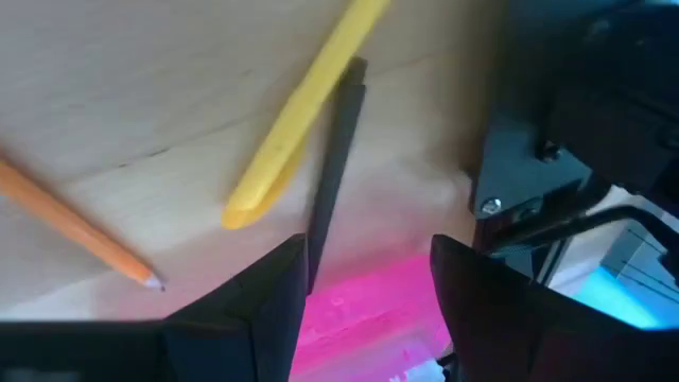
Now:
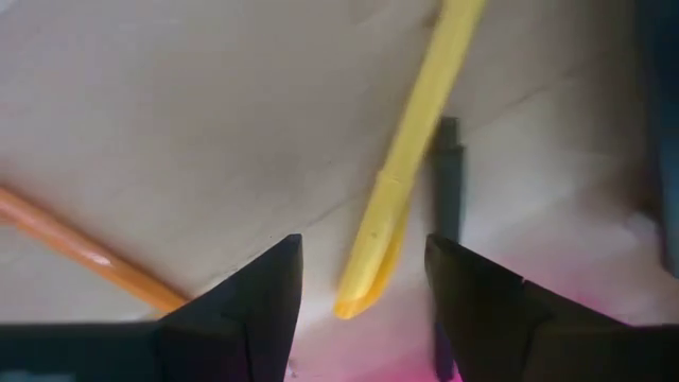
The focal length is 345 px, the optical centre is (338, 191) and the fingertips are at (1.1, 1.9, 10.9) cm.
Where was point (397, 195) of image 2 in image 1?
[305, 116]
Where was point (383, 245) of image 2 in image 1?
[283, 160]
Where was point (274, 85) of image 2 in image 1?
out of view
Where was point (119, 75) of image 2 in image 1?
out of view
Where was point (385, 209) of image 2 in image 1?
[293, 126]
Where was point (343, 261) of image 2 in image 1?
[237, 174]
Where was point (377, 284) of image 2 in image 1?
[267, 199]
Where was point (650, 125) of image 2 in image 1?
[487, 100]
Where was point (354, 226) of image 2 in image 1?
[256, 140]
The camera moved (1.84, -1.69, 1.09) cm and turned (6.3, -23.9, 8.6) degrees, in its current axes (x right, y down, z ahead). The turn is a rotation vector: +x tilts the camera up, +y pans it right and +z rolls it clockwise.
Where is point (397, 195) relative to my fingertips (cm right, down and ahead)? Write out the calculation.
In image 1: (305, 116)
Lens distortion: small
Corrected for the turn = (305, 116) rotated by (-6.3, 23.9, -8.6) degrees = (443, 148)
Disparity in y = 148 − 195 = -47 px
Pixels from centre = 148 − 191 = -43 px
Depth = (focal length × move down − pixels from centre × move ahead) ÷ disparity = (345 × (-1.69) − (-43) × 1.09) ÷ (-47) = (-583.05 − (-46.87)) ÷ (-47) = -536.18 ÷ (-47) = 11.4 cm
Right of the camera = (x − centre x) × depth ÷ focal length = (397 − 338) × 11.4 ÷ 345 = 1.9 cm
Down from the camera = (y − centre y) × depth ÷ focal length = (195 − 191) × 11.4 ÷ 345 = 0.1 cm
From the fingertips = (right, down, depth) − fingertips = (1.9, 0.1, 11.4) − (1.1, 1.9, 10.9) = (0.8, -1.8, 0.5) cm
If I closed now, would that point be between the fingertips? maybe
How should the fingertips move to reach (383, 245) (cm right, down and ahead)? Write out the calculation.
In image 1: (283, 160)
Lens distortion: small
Corrected for the turn = (283, 160) rotated by (-6.3, 23.9, -8.6) degrees = (428, 196)
Disparity in y = 196 − 245 = -49 px
Pixels from centre = 196 − 191 = 5 px
Depth = (focal length × move down − pixels from centre × move ahead) ÷ disparity = (345 × (-1.69) − 5 × 1.09) ÷ (-49) = (-583.05 − 5.45) ÷ (-49) = -588.5 ÷ (-49) = 12.0 cm
Right of the camera = (x − centre x) × depth ÷ focal length = (383 − 338) × 12.0 ÷ 345 = 1.6 cm
Down from the camera = (y − centre y) × depth ÷ focal length = (245 − 191) × 12.0 ÷ 345 = 1.9 cm
From the fingertips = (right, down, depth) − fingertips = (1.6, 1.9, 12.0) − (1.1, 1.9, 10.9) = (0.5, 0.0, 1.1) cm
If I closed now, would that point be between the fingertips? maybe
